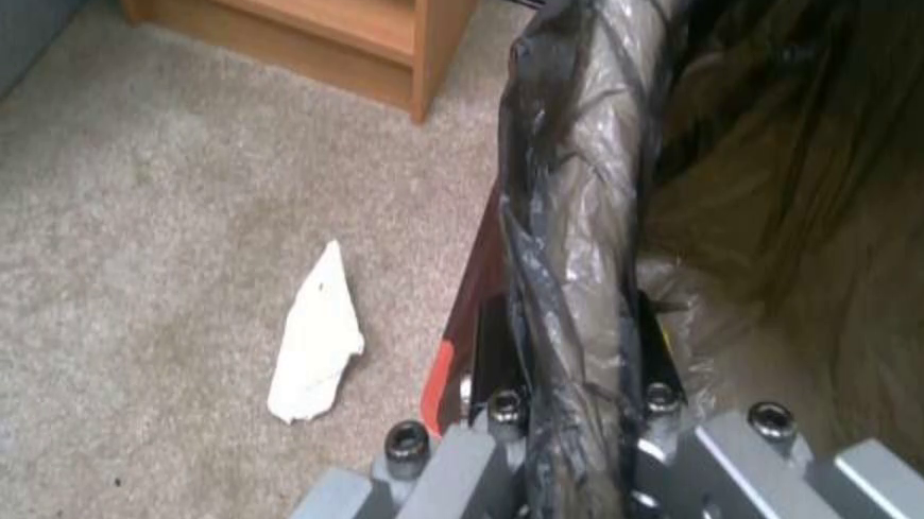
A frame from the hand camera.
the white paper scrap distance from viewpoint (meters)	0.44
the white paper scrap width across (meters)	0.07
